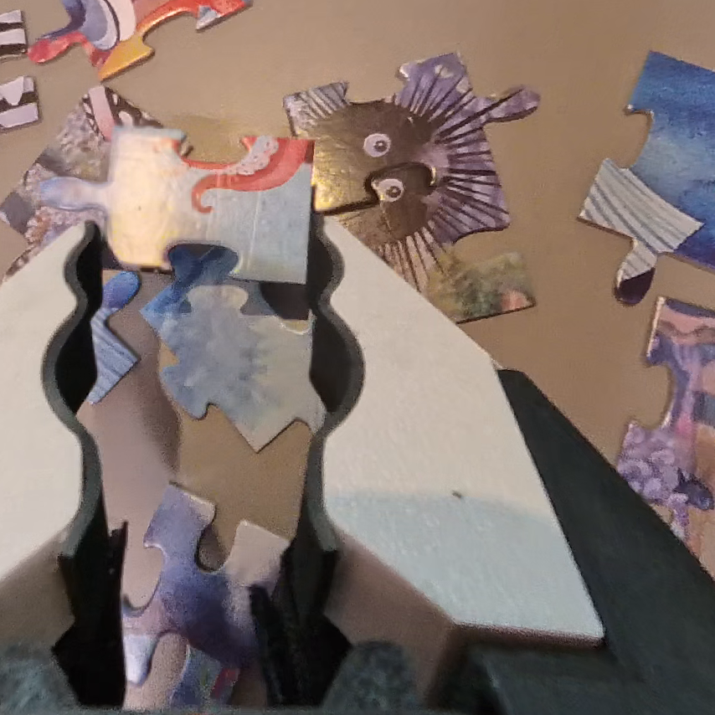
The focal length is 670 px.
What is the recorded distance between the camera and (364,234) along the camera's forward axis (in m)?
0.17

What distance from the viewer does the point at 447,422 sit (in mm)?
90

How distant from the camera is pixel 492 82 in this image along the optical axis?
0.592 ft

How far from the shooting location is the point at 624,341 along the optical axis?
0.589 ft

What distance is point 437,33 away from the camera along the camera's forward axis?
7.07 inches

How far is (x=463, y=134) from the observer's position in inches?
7.01

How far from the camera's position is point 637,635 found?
71mm

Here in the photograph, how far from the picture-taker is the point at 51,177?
16.6 centimetres

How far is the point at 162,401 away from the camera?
16.7cm
